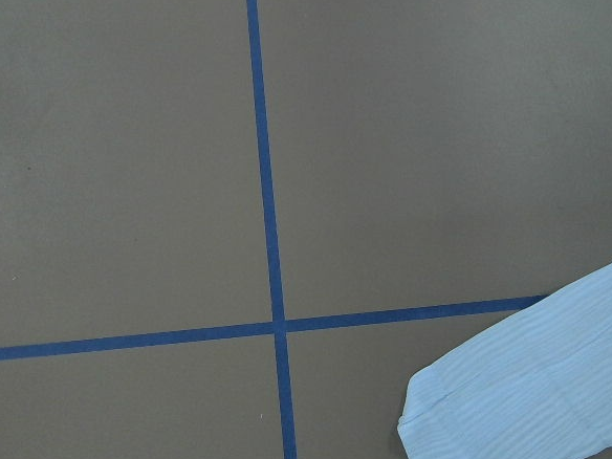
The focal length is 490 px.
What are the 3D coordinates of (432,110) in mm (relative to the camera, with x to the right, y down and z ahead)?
(118, -111, 458)

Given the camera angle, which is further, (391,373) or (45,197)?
(45,197)

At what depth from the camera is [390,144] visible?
448 mm

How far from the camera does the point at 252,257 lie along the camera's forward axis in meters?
0.418

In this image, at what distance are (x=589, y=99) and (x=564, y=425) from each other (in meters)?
0.297

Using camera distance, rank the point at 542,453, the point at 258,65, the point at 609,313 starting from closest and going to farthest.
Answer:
1. the point at 542,453
2. the point at 609,313
3. the point at 258,65

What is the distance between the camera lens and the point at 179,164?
0.437 meters

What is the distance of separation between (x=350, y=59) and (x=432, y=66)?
7.8 cm

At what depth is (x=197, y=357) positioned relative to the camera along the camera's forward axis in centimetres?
39.6

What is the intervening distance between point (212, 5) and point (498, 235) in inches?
13.71

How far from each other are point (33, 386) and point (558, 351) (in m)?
0.427

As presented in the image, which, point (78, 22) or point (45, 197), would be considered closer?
point (45, 197)

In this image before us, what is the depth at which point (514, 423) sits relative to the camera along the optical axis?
0.387 meters

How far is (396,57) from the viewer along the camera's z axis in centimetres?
47.1

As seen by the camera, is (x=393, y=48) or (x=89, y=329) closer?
(x=89, y=329)

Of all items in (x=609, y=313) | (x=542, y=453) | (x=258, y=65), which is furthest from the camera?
(x=258, y=65)

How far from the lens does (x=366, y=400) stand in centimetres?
39.2

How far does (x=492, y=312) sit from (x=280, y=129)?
0.805 ft

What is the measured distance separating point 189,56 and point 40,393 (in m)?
0.324

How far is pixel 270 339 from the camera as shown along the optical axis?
40.2 cm

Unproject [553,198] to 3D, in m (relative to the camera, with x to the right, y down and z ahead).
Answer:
(0.221, -0.028, 0.439)

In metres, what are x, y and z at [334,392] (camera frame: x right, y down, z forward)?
(0.023, 0.131, 0.393)

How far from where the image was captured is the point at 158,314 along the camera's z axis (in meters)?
0.404
